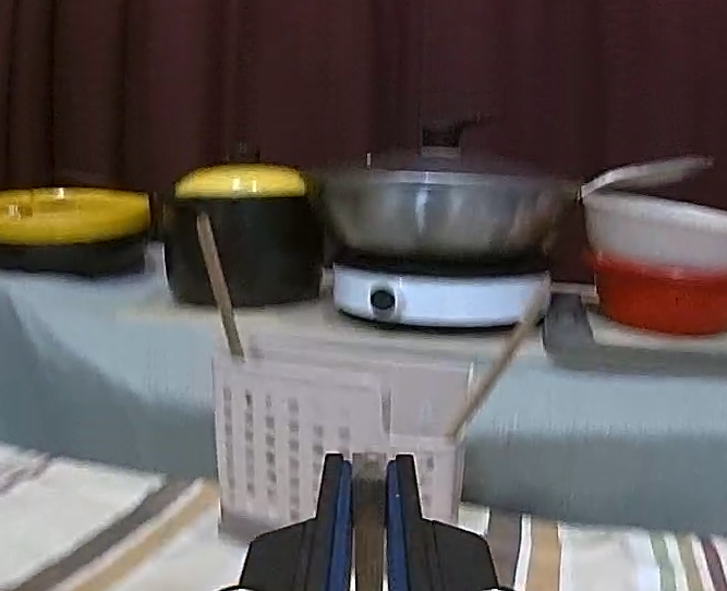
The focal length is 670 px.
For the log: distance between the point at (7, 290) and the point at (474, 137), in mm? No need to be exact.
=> 757 mm.
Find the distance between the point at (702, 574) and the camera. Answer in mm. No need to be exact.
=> 432 mm.
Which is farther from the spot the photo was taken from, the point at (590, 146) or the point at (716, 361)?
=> The point at (590, 146).
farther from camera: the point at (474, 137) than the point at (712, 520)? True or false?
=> True.
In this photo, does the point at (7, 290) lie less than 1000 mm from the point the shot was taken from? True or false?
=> True.
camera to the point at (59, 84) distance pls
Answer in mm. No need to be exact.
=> 1276 mm.
